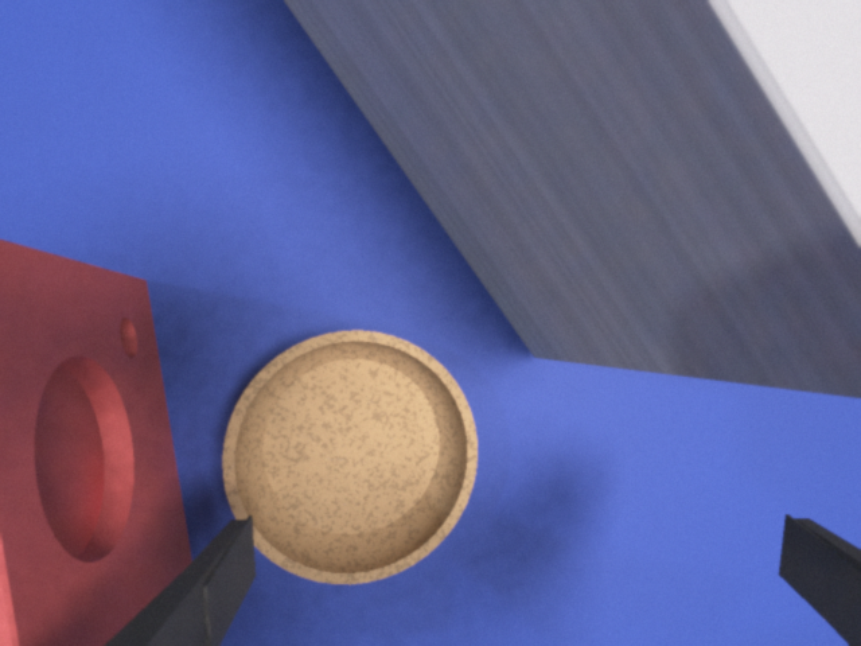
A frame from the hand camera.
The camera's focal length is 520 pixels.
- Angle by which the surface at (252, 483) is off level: 64°
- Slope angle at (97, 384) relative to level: 42°
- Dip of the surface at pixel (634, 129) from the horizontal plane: 90°
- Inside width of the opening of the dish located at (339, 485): 6.0 centimetres
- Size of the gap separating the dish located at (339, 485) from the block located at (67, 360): 1.5 centimetres
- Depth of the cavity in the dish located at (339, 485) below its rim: 1.3 centimetres
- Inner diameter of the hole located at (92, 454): 3.7 centimetres
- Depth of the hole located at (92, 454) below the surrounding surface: 0.6 centimetres
